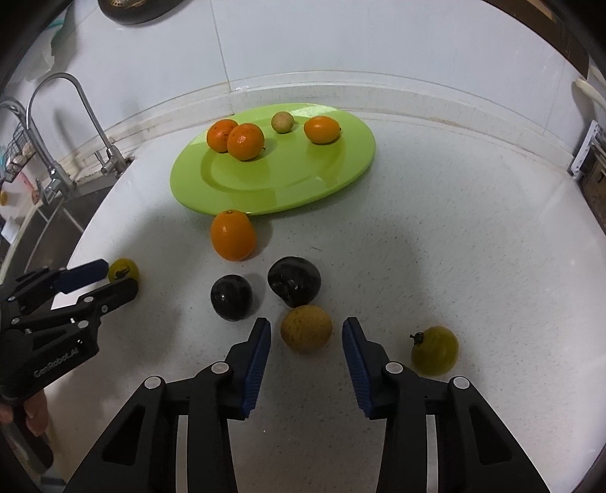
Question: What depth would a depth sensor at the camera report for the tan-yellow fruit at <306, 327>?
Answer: 11.3 centimetres

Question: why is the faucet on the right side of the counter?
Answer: It isn't, the faucet is on the left side of the image.

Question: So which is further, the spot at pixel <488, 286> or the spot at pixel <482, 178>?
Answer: The spot at pixel <482, 178>

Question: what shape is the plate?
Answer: Oval

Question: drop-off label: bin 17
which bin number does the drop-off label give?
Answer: Bin 17

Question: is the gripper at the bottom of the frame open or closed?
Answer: It's open, with a gap between the two fingers.

